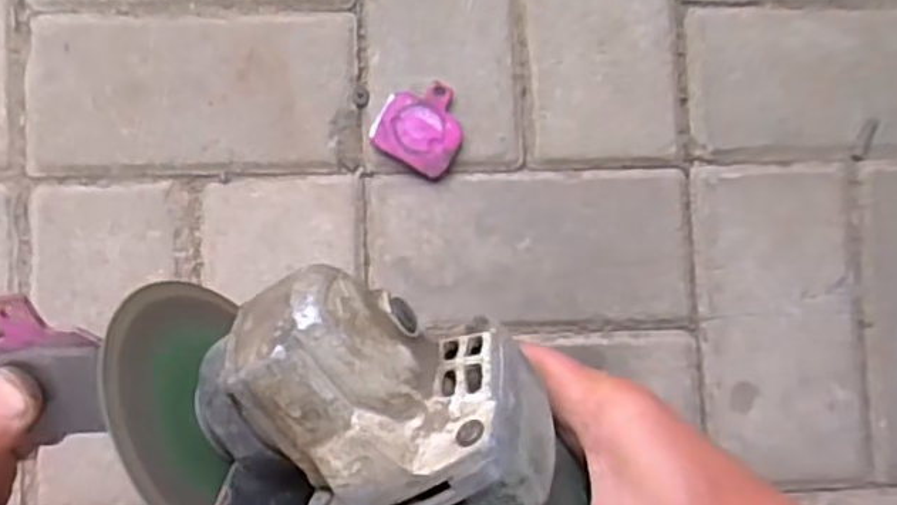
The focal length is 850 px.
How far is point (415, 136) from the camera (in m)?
0.504
